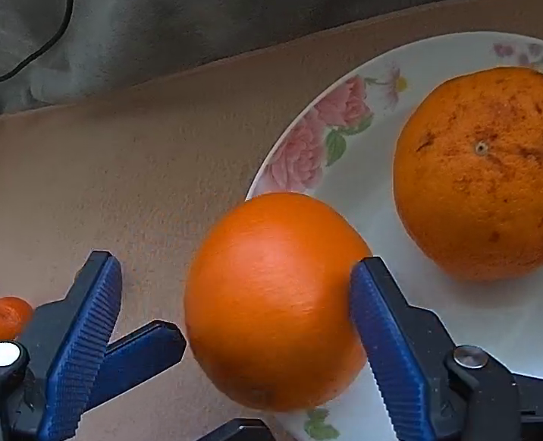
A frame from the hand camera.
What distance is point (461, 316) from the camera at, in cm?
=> 16.7
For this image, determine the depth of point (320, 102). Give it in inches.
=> 8.3
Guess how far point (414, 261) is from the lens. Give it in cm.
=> 18.5
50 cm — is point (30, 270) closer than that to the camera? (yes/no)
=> yes
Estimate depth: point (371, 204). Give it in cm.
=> 20.3
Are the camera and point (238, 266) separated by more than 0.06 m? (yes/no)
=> yes
